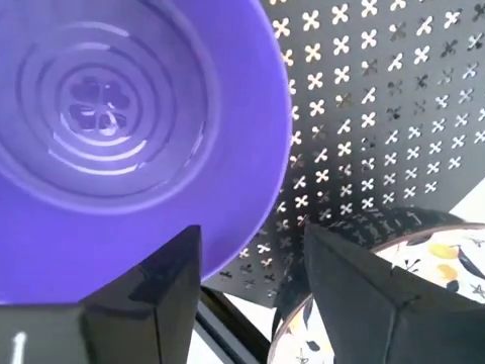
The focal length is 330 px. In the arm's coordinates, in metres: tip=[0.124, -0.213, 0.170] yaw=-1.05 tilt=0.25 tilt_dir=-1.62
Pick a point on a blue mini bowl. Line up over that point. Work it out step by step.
Blue mini bowl: at (102, 131)
Spot straight below the gripper: (255, 241)
Offset right in the picture ≈ -0.051 m
Offset up in the picture ≈ 0.025 m
Picture right, in the arm's axes = (cos(yaw), sin(yaw)) = (cos(-1.05), sin(-1.05)) = (0.498, -0.867)
Picture up, in the arm's axes = (-sin(yaw), cos(yaw)) = (0.867, 0.498)
Move = offset right * picture right + offset up * picture up = -0.051 * (0.498, -0.867) + 0.025 * (0.867, 0.498) = (-0.004, 0.057) m
Target = tip + move = (0.124, -0.213) + (-0.004, 0.057) = (0.120, -0.156) m
Distance to move = sqrt((-0.004)^2 + 0.057^2) = 0.057 m
Already lined up (within 0.02 m)? 0.057 >= 0.02, so no
